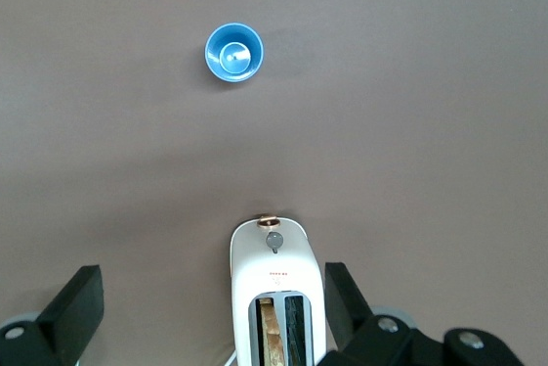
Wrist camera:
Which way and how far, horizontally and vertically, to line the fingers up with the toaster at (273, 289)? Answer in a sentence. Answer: To face the toaster at (273, 289) head-on, the hand should translate 6.0 centimeters to the right and 19.3 centimeters down.
